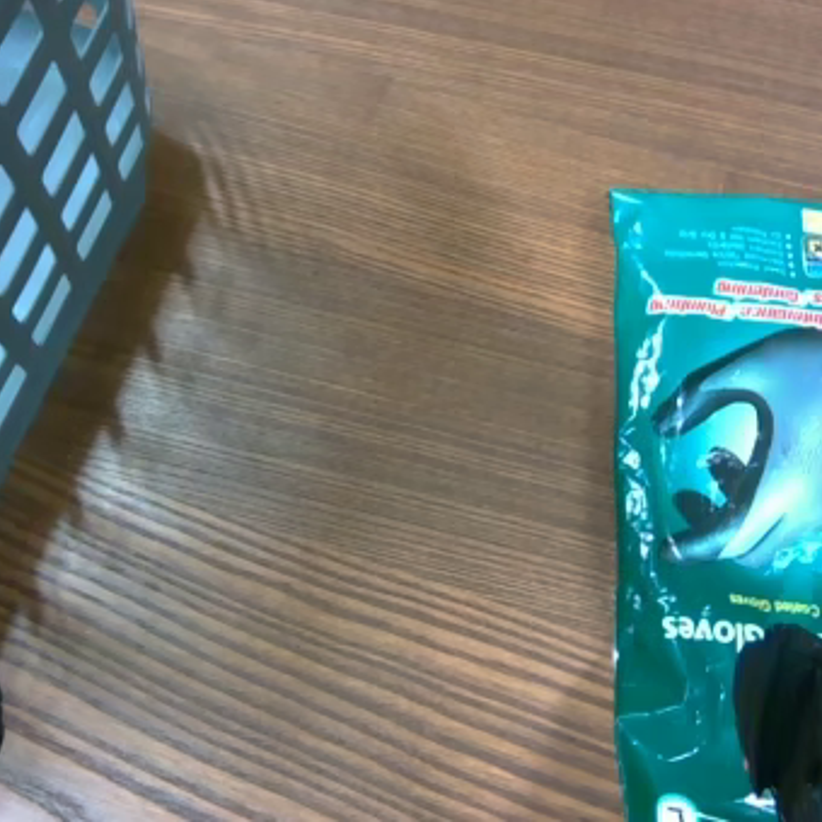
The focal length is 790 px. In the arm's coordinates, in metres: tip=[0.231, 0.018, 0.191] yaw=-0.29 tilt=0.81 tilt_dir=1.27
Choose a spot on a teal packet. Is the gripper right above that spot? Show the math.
Teal packet: pixel (777, 450)
Spot straight below the gripper: (368, 674)
Error right in the picture ~ 0.156 m
Error up in the picture ~ 0.082 m
Picture right, in the arm's axes = (cos(yaw), sin(yaw)) = (cos(-0.29), sin(-0.29)) = (0.958, -0.286)
Picture up, in the arm's axes = (-sin(yaw), cos(yaw)) = (0.286, 0.958)
Move = error right * picture right + error up * picture up = 0.156 * (0.958, -0.286) + 0.082 * (0.286, 0.958) = (0.173, 0.034) m
Target = tip + move = (0.231, 0.018) + (0.173, 0.034) = (0.404, 0.052) m
Length of the move = sqrt(0.173**2 + 0.034**2) = 0.176 m
Lined up (within 0.02 m)? 0.176 >= 0.02, so no
